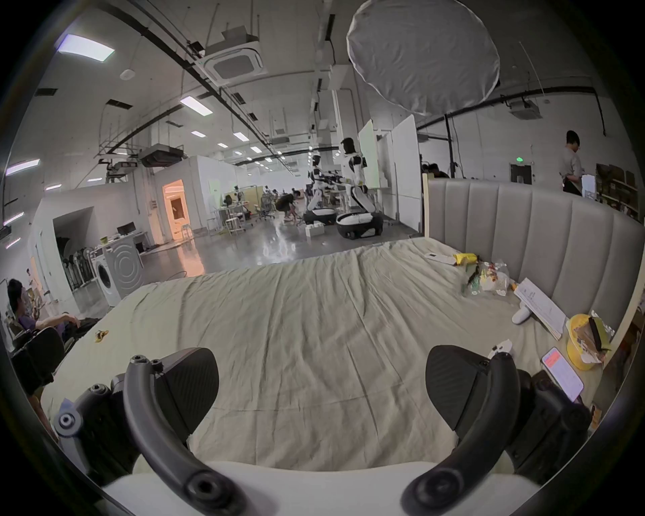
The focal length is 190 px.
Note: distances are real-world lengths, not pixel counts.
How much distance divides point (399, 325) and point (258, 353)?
0.36 m

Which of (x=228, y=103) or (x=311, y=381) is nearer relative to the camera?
(x=311, y=381)

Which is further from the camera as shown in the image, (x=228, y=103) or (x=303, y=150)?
(x=303, y=150)

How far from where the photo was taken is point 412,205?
269.6 centimetres

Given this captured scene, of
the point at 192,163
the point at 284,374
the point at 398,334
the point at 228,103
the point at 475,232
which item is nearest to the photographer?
the point at 284,374

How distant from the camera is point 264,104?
5.31 meters

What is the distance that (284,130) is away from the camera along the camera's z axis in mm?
6445

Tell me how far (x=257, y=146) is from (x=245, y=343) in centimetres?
798.6

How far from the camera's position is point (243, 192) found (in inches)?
247.54

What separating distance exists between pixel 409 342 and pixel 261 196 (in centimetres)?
689.6

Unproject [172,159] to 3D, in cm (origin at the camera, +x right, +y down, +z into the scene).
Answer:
(-539.3, -357.3, 483.5)

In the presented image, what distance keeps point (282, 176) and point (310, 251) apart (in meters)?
5.14

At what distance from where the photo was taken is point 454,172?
1066 millimetres

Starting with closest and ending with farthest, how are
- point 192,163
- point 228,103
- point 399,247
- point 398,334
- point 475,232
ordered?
point 398,334 < point 475,232 < point 399,247 < point 228,103 < point 192,163

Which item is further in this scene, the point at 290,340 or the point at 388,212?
the point at 388,212

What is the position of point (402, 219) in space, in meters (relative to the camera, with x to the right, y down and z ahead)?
(1.449, -0.697, 3.215)

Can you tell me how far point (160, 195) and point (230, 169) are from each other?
298.1 cm

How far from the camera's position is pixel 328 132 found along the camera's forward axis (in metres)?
6.25

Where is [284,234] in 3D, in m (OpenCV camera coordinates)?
(-0.814, -0.501, 4.003)

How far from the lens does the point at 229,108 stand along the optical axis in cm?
376.3

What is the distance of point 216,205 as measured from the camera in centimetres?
624.0

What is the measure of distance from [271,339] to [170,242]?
749.6cm

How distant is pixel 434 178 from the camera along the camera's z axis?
34.60 inches
